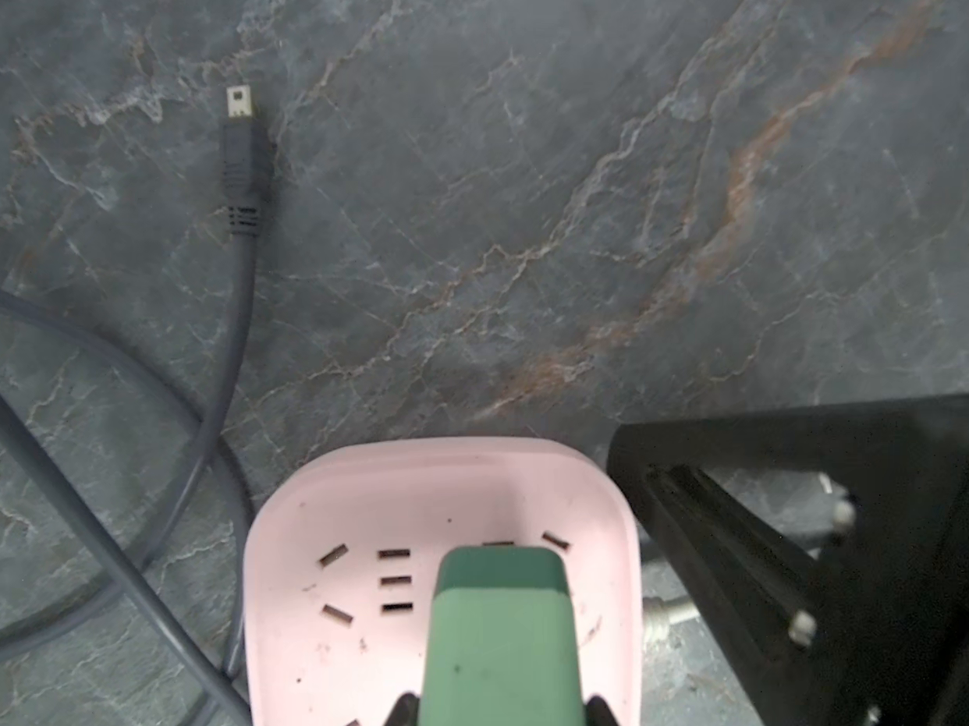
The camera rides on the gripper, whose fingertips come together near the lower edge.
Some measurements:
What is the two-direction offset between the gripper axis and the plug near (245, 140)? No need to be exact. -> Move the gripper 3 inches to the left and 3 inches up.
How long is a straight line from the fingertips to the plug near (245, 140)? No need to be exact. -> 5 inches away.
